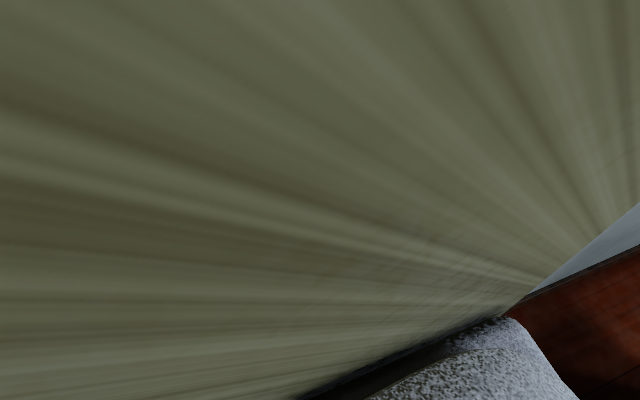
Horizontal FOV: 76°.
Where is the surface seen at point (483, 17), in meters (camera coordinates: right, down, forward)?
(0.052, -0.058, 0.131)

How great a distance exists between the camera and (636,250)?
114.9cm

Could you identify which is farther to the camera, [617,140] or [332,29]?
[617,140]

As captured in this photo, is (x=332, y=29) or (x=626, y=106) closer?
(x=332, y=29)

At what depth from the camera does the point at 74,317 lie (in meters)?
0.174

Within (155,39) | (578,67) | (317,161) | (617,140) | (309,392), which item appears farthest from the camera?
(309,392)

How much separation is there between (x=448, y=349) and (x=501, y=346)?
3.06 inches

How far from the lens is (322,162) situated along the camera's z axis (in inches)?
6.22

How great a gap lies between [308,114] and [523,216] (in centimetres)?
24.8

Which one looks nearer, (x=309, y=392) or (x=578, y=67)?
(x=578, y=67)

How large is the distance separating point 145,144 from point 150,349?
0.160 m

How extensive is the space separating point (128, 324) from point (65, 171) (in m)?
0.111

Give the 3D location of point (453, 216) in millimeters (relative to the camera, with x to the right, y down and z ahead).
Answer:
(84, 10, 259)

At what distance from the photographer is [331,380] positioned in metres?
0.559

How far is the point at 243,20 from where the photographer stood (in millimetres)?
100

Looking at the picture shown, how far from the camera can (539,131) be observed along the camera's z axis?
0.697 ft

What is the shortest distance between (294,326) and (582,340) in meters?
1.064

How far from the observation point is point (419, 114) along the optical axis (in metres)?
0.159

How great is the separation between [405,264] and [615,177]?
0.195 m

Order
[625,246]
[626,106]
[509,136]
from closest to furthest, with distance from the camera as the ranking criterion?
[509,136] < [626,106] < [625,246]

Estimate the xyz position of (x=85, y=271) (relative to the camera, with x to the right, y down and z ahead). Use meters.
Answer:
(-0.087, 0.026, 0.152)

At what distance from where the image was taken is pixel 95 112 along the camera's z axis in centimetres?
10.3

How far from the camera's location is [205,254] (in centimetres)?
17.6
